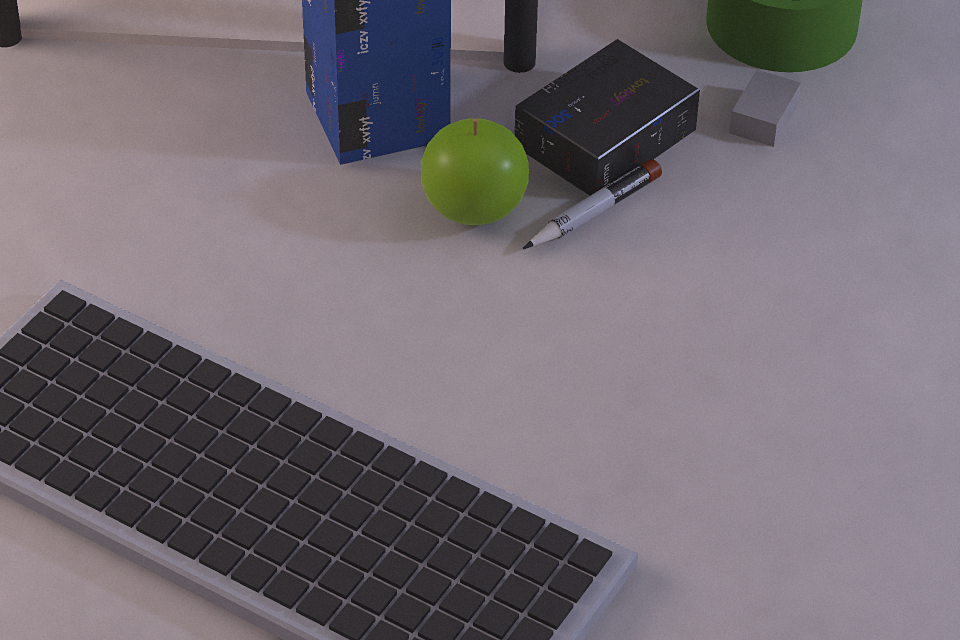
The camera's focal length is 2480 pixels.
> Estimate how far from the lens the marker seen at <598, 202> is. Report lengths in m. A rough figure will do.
1.4 meters
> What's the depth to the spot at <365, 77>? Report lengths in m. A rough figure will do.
1.4 meters
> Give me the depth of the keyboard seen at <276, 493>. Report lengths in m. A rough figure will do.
1.2 meters
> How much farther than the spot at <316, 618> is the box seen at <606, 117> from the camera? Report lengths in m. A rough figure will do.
0.2 meters
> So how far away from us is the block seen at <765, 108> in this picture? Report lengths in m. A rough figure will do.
1.4 meters
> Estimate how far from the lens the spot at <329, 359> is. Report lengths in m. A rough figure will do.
1.3 meters
